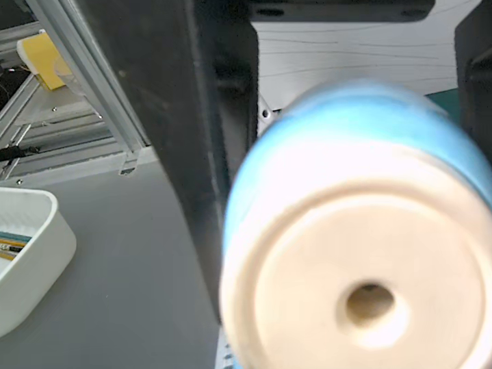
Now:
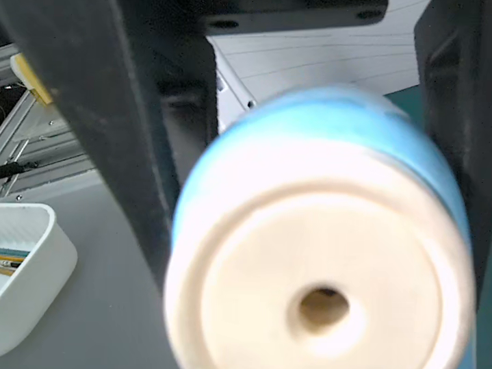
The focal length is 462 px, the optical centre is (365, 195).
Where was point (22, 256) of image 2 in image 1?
[23, 241]
